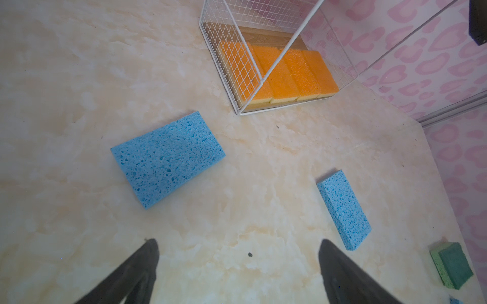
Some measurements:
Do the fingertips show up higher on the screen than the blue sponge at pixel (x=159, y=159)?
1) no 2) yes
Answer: 1) no
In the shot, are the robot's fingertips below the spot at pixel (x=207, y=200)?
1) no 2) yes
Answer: 2) yes
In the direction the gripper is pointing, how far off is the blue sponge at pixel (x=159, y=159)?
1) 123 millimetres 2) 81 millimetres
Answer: 1) 123 millimetres
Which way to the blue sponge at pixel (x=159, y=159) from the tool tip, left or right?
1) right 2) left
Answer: 2) left
